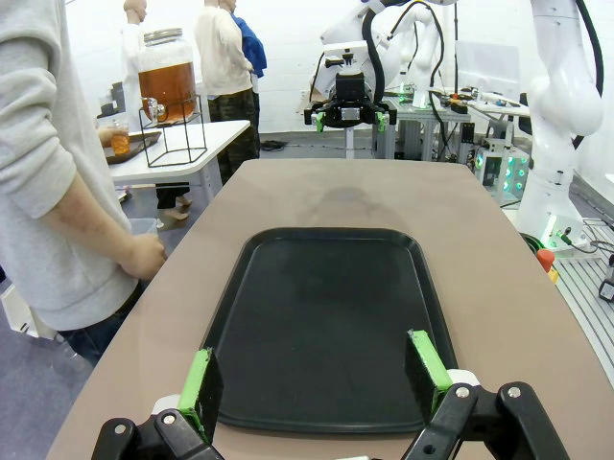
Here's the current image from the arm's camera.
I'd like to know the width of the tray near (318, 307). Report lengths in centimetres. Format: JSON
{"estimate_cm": 26.8}
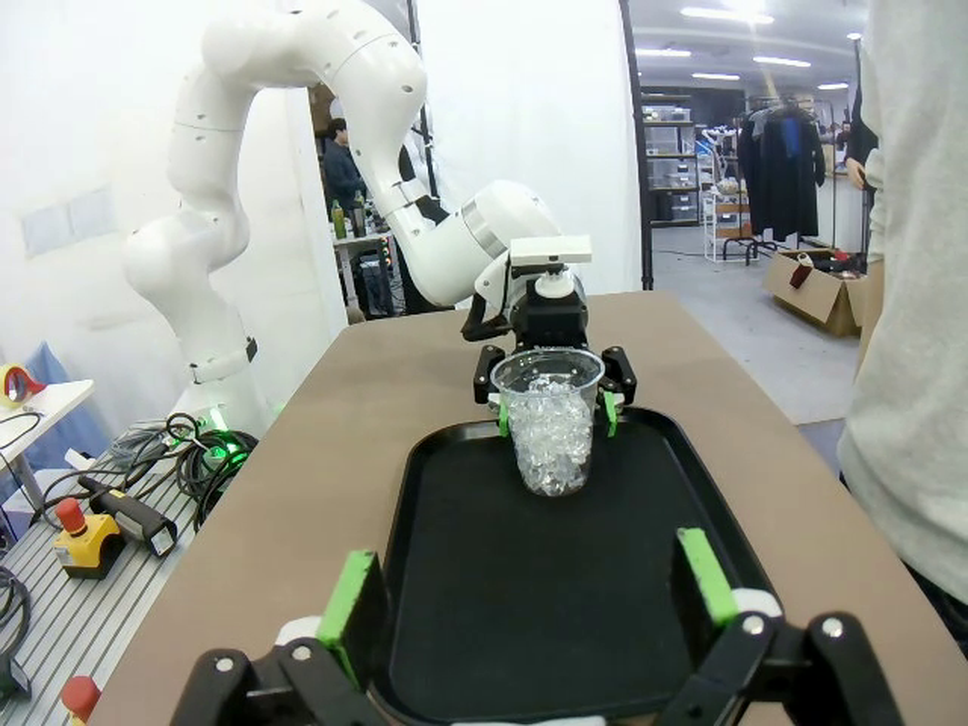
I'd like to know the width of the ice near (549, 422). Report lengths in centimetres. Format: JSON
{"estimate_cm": 6.0}
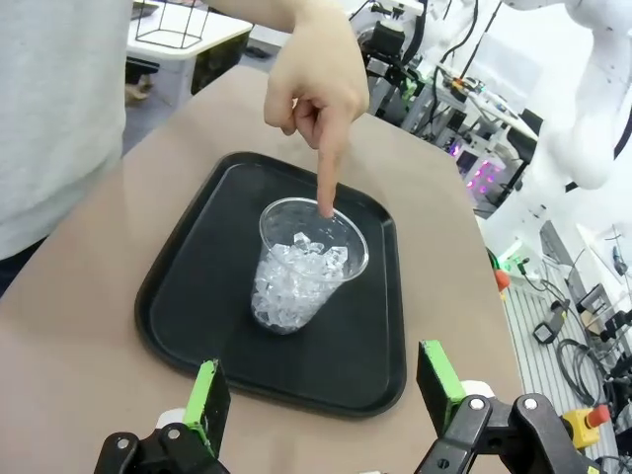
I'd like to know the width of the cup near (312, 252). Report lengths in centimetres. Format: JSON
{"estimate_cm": 11.0}
